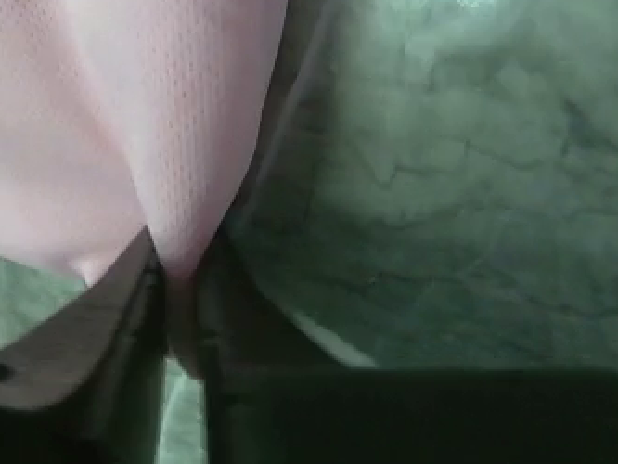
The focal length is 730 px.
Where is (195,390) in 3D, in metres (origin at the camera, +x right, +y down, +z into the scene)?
(-0.029, 0.040, 0.190)

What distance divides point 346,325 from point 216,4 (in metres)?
0.066

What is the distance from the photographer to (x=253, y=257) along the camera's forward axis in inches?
5.79

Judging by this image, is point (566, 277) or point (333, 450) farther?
point (566, 277)

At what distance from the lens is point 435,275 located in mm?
120

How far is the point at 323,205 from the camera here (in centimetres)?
12.7

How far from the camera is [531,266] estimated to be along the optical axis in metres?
0.107

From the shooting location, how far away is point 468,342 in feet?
0.403

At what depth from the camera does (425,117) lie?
105mm

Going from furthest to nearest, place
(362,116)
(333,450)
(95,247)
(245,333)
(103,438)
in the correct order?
1. (95,247)
2. (362,116)
3. (245,333)
4. (103,438)
5. (333,450)

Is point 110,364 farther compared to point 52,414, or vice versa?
point 110,364

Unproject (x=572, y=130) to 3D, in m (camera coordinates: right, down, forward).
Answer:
(0.032, -0.013, 0.093)

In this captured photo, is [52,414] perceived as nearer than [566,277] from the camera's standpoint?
Yes

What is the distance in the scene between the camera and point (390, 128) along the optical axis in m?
0.109

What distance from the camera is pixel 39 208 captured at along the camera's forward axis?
0.541 ft

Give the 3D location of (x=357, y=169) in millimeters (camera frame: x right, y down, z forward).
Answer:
(7, -10, 118)

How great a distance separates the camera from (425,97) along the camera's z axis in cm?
10.3

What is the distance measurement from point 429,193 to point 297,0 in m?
0.035

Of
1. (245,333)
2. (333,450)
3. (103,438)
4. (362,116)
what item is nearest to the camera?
(333,450)

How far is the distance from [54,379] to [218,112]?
2.09 inches

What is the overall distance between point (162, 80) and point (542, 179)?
0.055m

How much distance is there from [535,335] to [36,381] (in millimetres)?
74

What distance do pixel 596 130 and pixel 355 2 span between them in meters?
0.035
